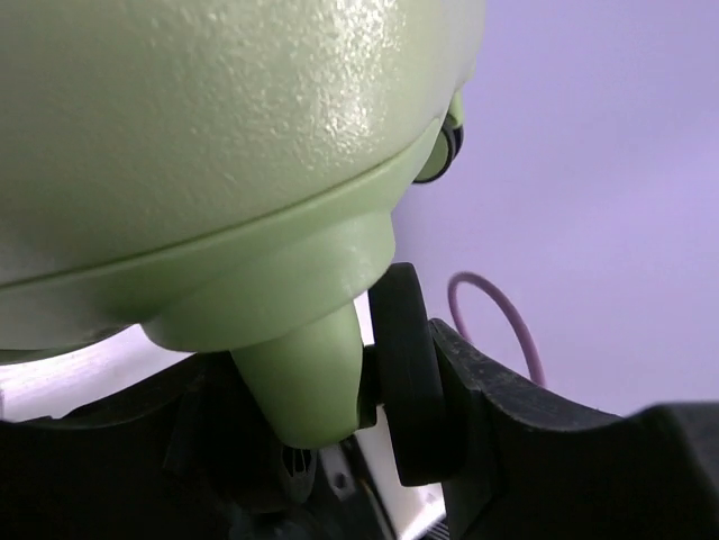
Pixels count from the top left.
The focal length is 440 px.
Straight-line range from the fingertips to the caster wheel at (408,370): 2 inches.
